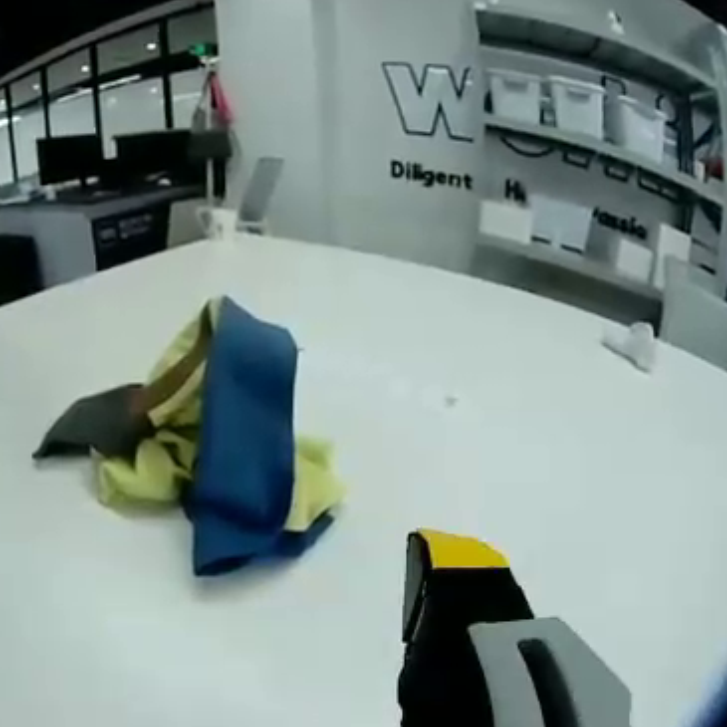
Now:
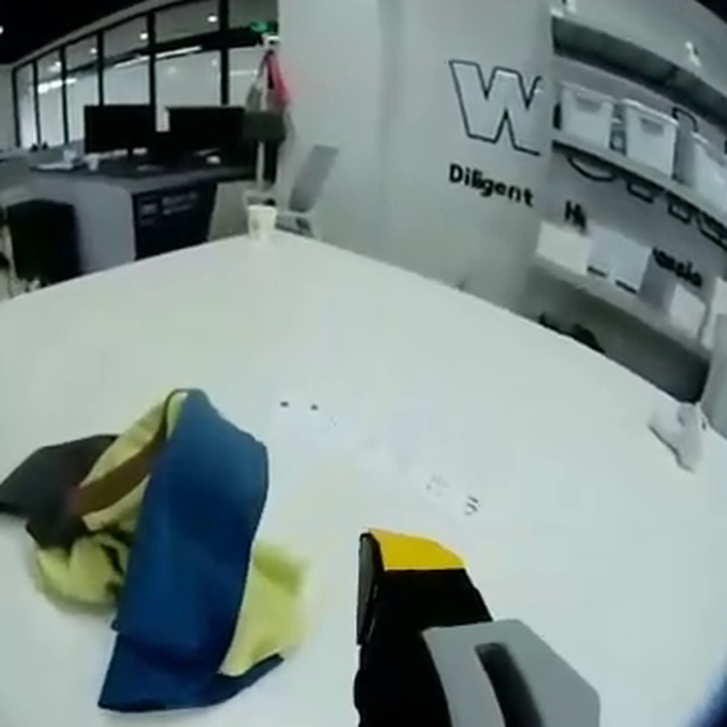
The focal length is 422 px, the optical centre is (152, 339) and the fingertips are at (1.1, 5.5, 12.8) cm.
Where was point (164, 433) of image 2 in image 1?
[209, 331]
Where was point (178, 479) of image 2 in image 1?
[230, 360]
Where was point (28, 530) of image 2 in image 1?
[91, 450]
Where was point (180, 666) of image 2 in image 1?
[254, 526]
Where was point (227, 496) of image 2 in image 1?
[272, 372]
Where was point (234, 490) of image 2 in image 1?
[276, 367]
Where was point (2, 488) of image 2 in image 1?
[53, 432]
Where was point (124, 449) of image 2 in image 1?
[173, 355]
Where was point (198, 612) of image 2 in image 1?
[262, 478]
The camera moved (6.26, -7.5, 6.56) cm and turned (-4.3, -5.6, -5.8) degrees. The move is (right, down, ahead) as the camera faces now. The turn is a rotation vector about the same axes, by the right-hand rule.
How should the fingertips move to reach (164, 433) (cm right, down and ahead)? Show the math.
Match in image 1: (209, 331)
Lens distortion: small
Corrected for the turn = (209, 331) rotated by (4.3, 5.6, 5.8) degrees = (254, 307)
Parallax in y = 307 - 433 = -126 px
Pixels from centre = 307 - 339 = -32 px
Depth = (focal length * move down - pixels from centre * move ahead) / parallax = (422 * (-7.5) - (-32) * 6.56) / (-126) = (-3165 - (-209.92)) / (-126) = -2955.08 / (-126) = 23.5 cm
Right of the camera = (x - centre x) * depth / focal length = (164 - 152) * 23.5 / 422 = 0.7 cm
Down from the camera = (y - centre y) * depth / focal length = (433 - 339) * 23.5 / 422 = 5.2 cm
From the fingertips = (right, down, depth) - fingertips = (0.7, 5.2, 23.5) - (1.1, 5.5, 12.8) = (-0.4, -0.3, 10.7) cm
If I closed now, would that point be between the fingertips? no
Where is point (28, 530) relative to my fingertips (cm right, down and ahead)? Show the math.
Match in image 1: (91, 450)
Lens distortion: too large to triangulate
Depth by eye: about 25.5 cm
Right of the camera: about -8.4 cm
Down from the camera: about 12.9 cm
From the fingertips = (right, down, depth) - fingertips = (-8.4, 12.9, 25.5) - (1.1, 5.5, 12.8) = (-9.5, 7.4, 12.7) cm
If I closed now, would that point be between the fingertips? no
